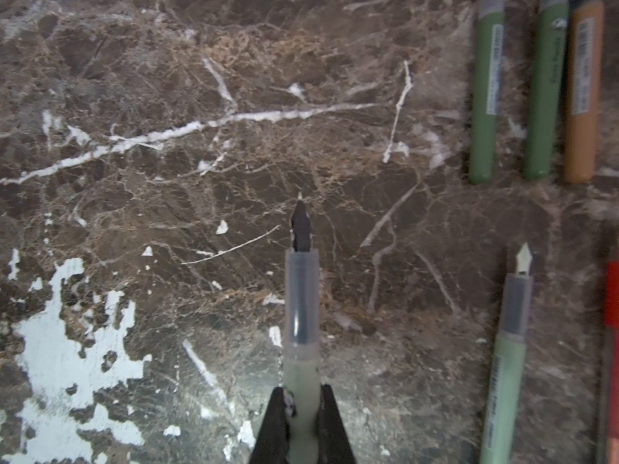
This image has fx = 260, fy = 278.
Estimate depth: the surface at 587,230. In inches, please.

That's 5.4 inches.

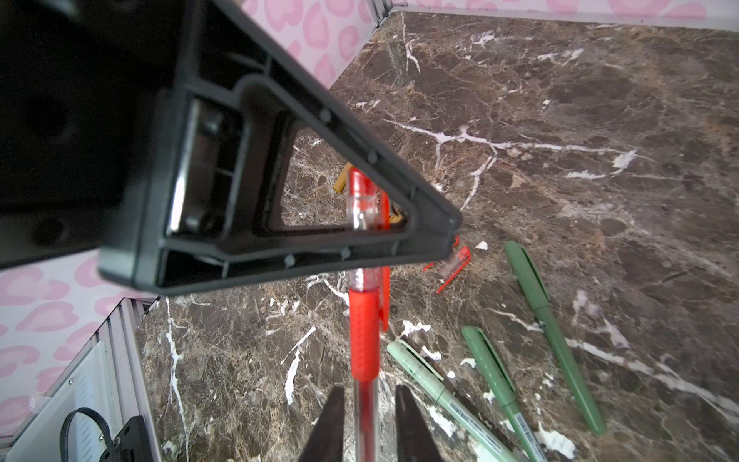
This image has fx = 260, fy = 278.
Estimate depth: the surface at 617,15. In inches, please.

That's 11.7 inches.

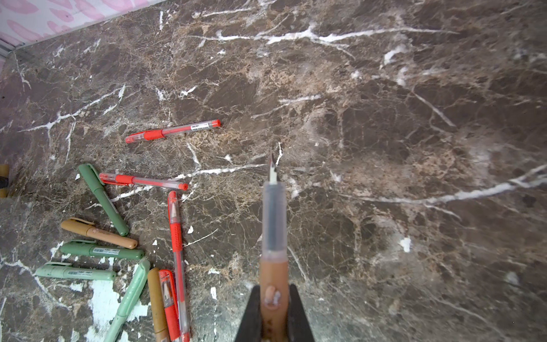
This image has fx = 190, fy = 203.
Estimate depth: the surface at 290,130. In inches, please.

That's 8.4 inches.

